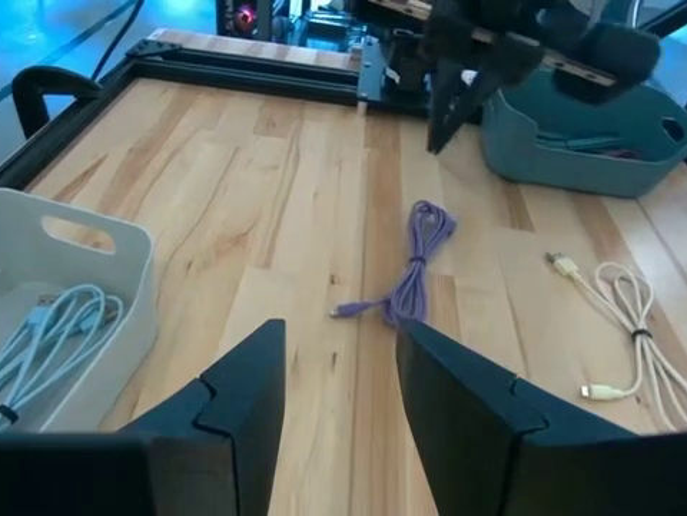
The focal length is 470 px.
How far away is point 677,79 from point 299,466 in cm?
64.0

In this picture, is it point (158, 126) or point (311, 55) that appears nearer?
point (158, 126)

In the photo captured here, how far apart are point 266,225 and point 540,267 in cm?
25.1

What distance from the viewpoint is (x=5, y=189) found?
0.288 m

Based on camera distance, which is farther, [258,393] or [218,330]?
[218,330]

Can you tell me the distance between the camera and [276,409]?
0.088m

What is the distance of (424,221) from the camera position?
45.9cm

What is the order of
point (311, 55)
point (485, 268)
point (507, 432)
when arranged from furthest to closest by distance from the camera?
point (311, 55) → point (485, 268) → point (507, 432)

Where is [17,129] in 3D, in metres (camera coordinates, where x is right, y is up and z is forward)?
(-1.574, 0.621, 2.100)

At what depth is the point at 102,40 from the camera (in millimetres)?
2993

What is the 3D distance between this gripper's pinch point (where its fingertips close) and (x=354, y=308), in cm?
25.4

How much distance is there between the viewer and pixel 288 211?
0.445 meters

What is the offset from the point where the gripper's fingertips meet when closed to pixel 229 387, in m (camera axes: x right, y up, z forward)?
(-0.018, 0.000, -0.040)

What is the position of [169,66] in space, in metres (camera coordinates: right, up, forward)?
(-0.239, 0.262, 0.617)

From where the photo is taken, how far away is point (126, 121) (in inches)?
20.90

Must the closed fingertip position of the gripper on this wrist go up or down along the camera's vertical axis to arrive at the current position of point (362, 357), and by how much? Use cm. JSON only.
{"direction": "down", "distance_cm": 5.1}

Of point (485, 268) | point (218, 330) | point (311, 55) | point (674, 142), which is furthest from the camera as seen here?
point (311, 55)

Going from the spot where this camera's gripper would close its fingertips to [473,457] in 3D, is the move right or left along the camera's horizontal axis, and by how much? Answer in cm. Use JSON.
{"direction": "right", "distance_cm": 1.9}

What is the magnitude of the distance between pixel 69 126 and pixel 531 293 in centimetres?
49.9

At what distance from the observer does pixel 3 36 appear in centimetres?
285.7

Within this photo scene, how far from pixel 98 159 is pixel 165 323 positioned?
23.9cm

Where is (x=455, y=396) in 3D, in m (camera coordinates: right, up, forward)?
(0.018, -0.022, 0.077)

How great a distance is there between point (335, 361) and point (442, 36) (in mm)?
219

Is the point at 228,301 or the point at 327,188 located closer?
the point at 228,301

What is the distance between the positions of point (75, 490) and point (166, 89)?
0.654 metres

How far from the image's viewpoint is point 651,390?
1.148 feet

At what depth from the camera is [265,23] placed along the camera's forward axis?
185.5 centimetres
